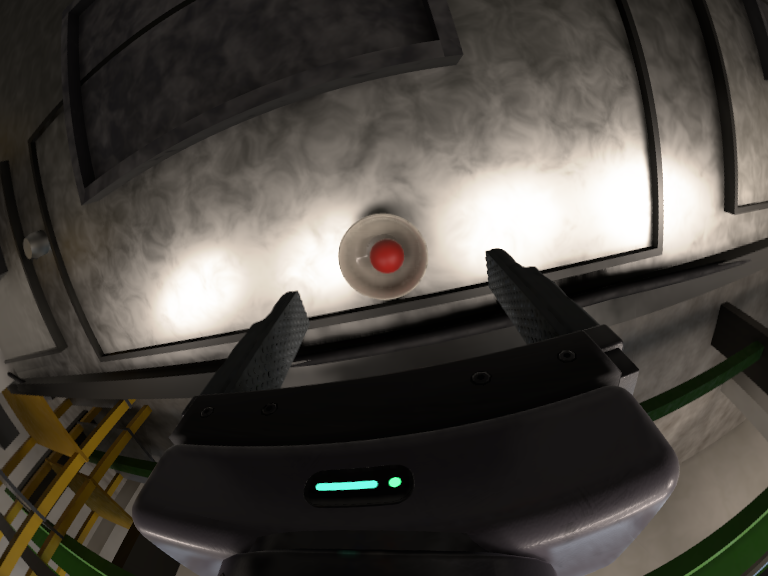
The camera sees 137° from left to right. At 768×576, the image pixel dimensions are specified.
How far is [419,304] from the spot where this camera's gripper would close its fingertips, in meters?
0.315

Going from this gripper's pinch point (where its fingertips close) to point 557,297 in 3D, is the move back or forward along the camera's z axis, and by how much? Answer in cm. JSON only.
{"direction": "back", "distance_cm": 7.8}

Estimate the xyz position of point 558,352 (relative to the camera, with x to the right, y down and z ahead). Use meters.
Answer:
(0.040, 0.015, 0.065)

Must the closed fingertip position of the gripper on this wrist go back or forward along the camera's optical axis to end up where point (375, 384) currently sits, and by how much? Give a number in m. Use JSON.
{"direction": "back", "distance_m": 0.113}

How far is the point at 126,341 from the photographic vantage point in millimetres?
581

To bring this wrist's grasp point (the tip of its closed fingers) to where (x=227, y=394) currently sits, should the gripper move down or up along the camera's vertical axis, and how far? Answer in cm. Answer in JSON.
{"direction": "down", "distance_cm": 3.0}

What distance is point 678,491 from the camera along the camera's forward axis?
1856mm

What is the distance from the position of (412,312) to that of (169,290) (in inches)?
18.20

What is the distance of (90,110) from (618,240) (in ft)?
3.352

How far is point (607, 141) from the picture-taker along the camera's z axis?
396mm

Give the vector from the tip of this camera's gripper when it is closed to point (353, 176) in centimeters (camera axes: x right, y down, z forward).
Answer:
(-4.9, -16.1, 25.7)

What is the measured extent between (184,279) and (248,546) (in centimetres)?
59.1

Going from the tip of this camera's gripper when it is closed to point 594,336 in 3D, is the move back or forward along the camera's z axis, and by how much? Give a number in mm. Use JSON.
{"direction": "back", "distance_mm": 107}

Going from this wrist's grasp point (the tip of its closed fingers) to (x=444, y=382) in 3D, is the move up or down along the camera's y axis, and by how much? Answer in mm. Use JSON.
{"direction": "down", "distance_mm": 20}

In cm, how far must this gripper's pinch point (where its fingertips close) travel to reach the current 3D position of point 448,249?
31.3

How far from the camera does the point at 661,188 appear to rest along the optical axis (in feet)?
1.305

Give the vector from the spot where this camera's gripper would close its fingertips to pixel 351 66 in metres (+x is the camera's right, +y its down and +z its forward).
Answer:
(-0.046, -0.280, 0.152)

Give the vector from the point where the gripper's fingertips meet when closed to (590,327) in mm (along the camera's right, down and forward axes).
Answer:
(59, 12, -100)

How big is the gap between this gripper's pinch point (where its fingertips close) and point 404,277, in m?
0.292

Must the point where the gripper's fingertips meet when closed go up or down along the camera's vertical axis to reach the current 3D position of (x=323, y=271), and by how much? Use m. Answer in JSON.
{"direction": "up", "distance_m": 0.027}
